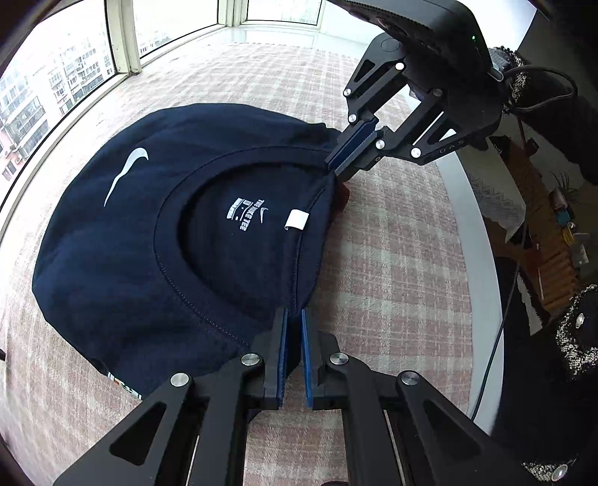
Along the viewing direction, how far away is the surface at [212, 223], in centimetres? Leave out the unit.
16.0
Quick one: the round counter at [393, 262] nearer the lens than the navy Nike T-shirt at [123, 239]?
no
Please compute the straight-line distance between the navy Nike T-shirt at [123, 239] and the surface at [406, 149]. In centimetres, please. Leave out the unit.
21.7
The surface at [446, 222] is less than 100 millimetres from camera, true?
no
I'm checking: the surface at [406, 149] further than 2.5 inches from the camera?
yes
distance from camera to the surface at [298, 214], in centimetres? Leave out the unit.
16.0
